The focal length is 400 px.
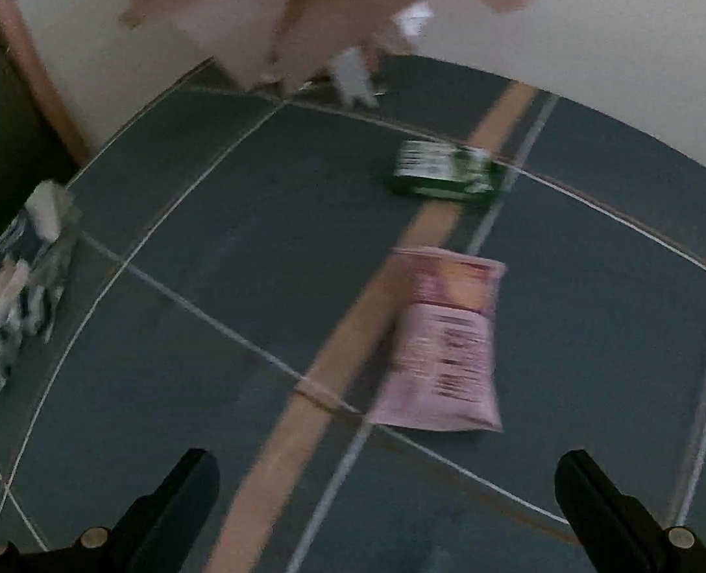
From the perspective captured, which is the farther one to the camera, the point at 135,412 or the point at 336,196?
the point at 336,196

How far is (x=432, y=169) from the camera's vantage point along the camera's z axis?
0.884ft

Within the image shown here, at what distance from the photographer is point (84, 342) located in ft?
0.857

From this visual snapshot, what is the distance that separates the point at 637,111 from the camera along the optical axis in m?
0.309

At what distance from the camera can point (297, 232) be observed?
28.4 centimetres

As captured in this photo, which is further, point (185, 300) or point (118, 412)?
point (185, 300)

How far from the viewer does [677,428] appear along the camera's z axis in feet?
0.575

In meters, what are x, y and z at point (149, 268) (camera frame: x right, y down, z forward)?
(-0.160, -0.019, 0.287)

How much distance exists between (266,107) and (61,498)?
393 mm

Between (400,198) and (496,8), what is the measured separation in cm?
16.9

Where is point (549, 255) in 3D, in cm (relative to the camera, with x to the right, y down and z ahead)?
(13.3, -2.4, 25.0)

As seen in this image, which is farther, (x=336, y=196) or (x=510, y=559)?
(x=336, y=196)

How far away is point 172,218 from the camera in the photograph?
31.2 cm

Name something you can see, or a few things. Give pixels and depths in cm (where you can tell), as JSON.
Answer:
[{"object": "striped wrapper", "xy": [17, 283]}, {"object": "pink packet", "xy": [445, 341], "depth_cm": 19.0}, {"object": "small green packet", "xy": [445, 173], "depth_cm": 26.6}]

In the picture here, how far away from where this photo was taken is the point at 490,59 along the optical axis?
0.372 m

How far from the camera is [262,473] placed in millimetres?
200

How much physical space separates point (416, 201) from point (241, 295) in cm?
14.0

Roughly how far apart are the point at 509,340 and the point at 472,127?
0.680ft
